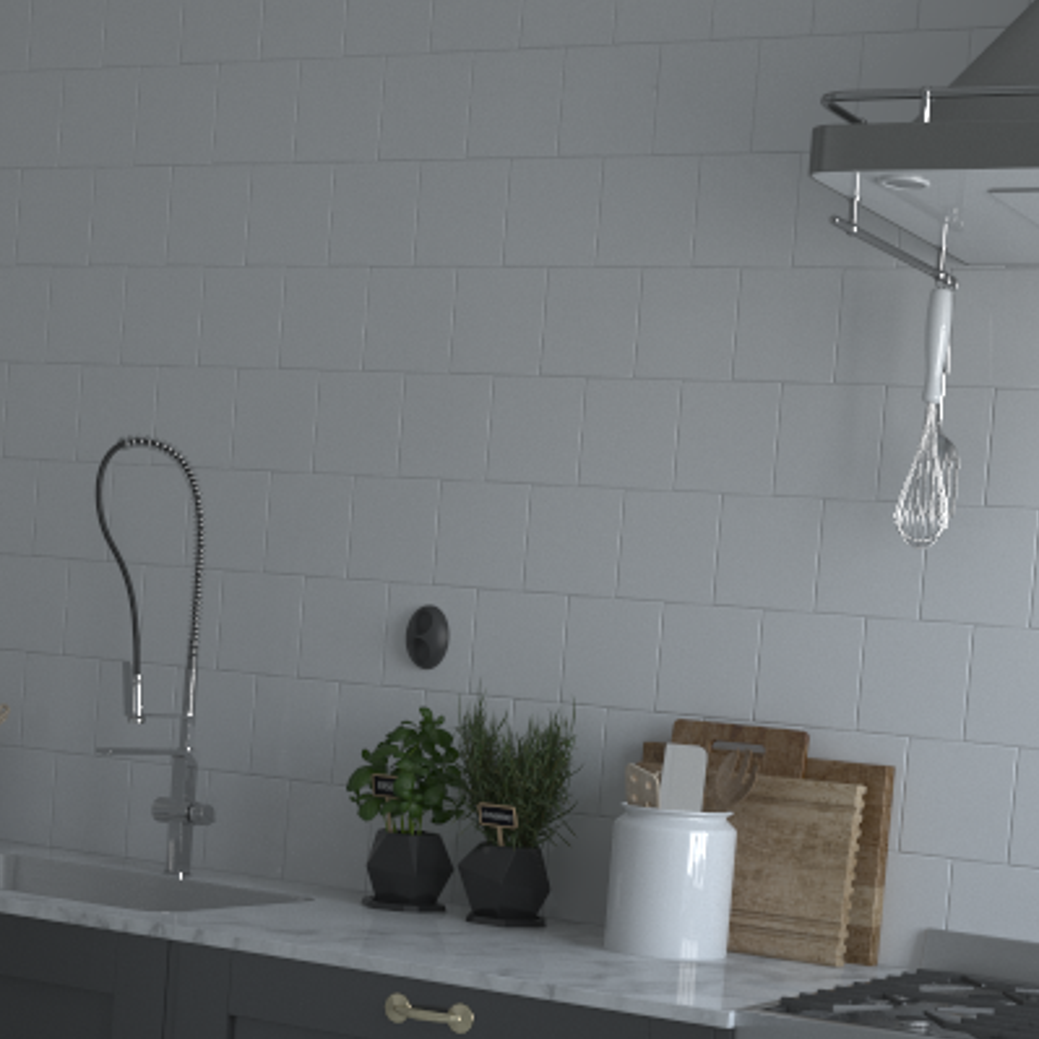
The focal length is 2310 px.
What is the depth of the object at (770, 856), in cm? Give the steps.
Opposite edges: (785, 727), (785, 959)
True span ≈ 34.3 cm
Span in pixels = 959 − 727 = 232 px
Distance = focal length × true span ÷ span in pixels = 2310 × 34.3 ÷ 232 = 341.5 cm
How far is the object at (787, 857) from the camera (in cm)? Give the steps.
Opposite edges: (795, 778), (795, 961)
True span ≈ 26.6 cm
Span in pixels = 961 − 778 = 183 px
Distance = focal length × true span ÷ span in pixels = 2310 × 26.6 ÷ 183 = 335.8 cm
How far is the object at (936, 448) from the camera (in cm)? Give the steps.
Opposite edges: (952, 286), (910, 543)
True span ≈ 36.2 cm
Span in pixels = √((952 − 910)² + (543 − 286)²) = 260 px
Distance = focal length × true span ÷ span in pixels = 2310 × 36.2 ÷ 260 = 321.6 cm
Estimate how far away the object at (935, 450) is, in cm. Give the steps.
Opposite edges: (953, 288), (909, 543)
True span ≈ 35.7 cm
Span in pixels = √((953 − 909)² + (543 − 288)²) = 259 px
Distance = focal length × true span ÷ span in pixels = 2310 × 35.7 ÷ 259 = 318.4 cm
